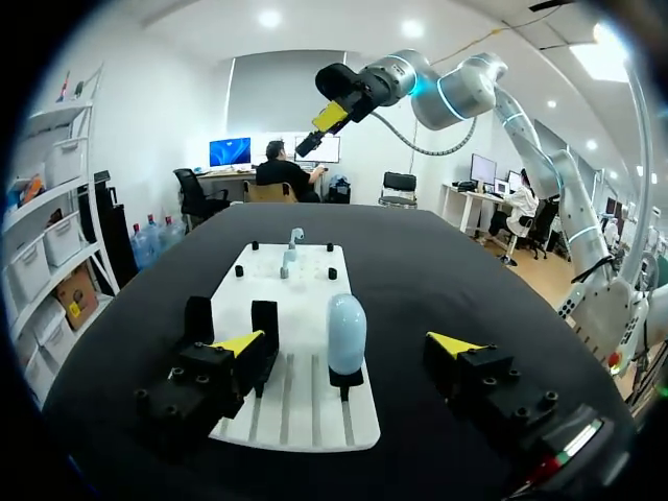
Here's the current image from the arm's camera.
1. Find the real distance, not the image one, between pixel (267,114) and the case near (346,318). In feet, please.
~10.1 ft.
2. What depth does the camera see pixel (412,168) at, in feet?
~8.8 ft.
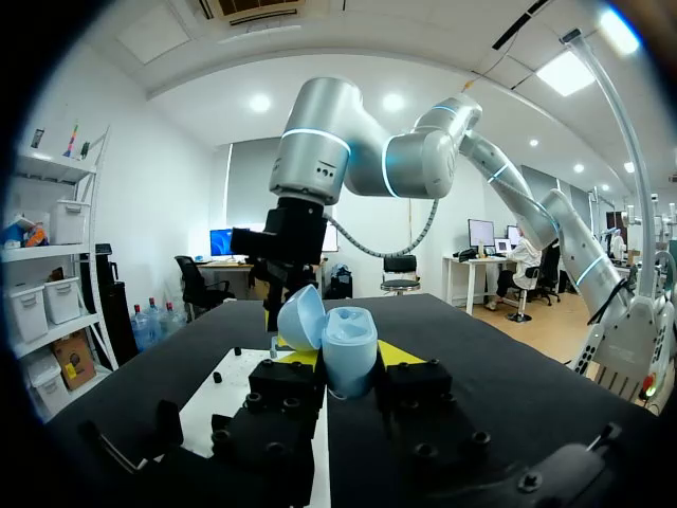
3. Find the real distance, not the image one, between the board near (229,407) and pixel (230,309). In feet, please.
~1.4 ft.
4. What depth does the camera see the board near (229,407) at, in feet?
~0.6 ft.
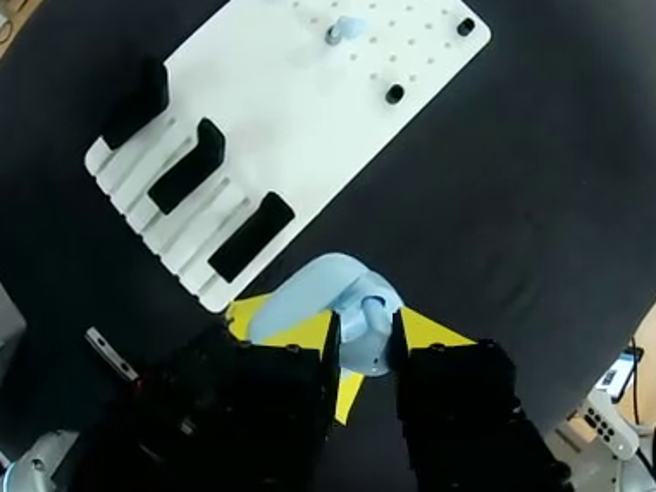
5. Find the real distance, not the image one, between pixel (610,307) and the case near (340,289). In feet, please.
~1.0 ft.
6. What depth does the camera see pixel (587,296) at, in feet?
~0.9 ft.
